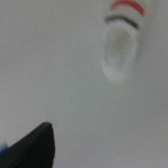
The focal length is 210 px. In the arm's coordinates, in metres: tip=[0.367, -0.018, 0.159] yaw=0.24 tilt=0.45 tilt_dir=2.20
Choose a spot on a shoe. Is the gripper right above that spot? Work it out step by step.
Shoe: at (122, 46)
Spot straight below the gripper: (132, 117)
Gap right in the image ≈ -0.012 m
Gap up in the image ≈ 0.095 m
Image right, in the arm's axes = (cos(yaw), sin(yaw)) = (cos(0.24), sin(0.24)) = (0.971, 0.238)
Image up, in the arm's axes = (-sin(yaw), cos(yaw)) = (-0.238, 0.971)
Move = gap right × image right + gap up × image up = -0.012 × (0.971, 0.238) + 0.095 × (-0.238, 0.971) = (-0.034, 0.089) m
Target = tip + move = (0.367, -0.018) + (-0.034, 0.089) = (0.333, 0.071) m
Length of the move = √((-0.034)² + 0.089²) = 0.095 m
Lined up (within 0.02 m)? 0.095 ≥ 0.02, so no
